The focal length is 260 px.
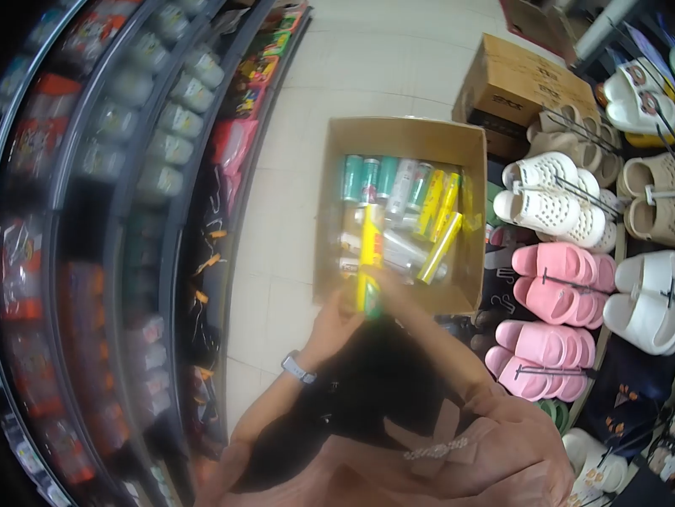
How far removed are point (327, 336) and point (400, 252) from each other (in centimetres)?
43.7

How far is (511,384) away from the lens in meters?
0.524

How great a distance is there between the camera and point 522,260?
61.6 cm

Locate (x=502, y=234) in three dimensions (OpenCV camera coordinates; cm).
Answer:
(74.3, -9.6, 100.8)

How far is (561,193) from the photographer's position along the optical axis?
1.494 ft

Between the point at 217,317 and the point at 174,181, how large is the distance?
2.589 ft

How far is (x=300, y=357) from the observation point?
15.62 inches

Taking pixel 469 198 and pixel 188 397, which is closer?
pixel 469 198

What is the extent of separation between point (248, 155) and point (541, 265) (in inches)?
54.67

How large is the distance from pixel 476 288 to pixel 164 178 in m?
1.156

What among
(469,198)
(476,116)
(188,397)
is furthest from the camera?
(188,397)

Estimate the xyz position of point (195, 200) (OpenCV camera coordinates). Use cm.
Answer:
(-68.0, -25.6, 109.0)

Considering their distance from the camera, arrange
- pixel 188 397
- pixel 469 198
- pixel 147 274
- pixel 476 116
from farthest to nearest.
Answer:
pixel 188 397 > pixel 147 274 > pixel 476 116 > pixel 469 198

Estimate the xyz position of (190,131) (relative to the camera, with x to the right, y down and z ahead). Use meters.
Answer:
(-0.627, -0.517, 0.883)

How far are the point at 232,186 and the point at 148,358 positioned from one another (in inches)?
38.18

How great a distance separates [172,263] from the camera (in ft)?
3.250

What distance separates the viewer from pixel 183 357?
3.689ft

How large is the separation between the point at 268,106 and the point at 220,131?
0.338m

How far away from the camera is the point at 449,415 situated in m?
0.193

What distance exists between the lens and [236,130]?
121.3 cm

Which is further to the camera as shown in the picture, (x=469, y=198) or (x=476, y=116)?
(x=476, y=116)

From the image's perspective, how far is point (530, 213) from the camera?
53.5 cm
